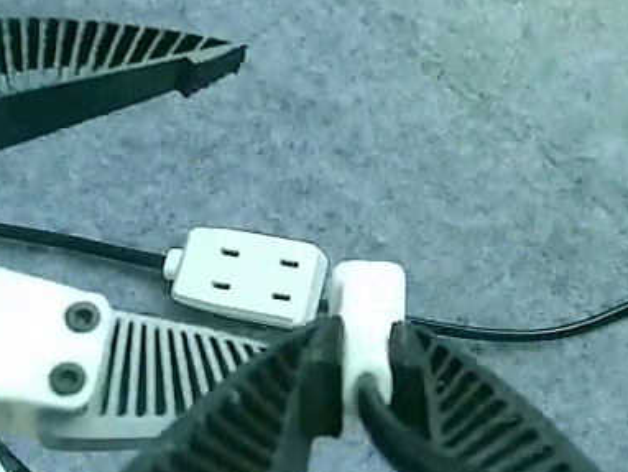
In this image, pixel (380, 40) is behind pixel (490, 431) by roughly 8 inches.
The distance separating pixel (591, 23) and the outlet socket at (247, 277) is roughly 7 inches.
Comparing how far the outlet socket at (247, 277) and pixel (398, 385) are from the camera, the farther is the outlet socket at (247, 277).
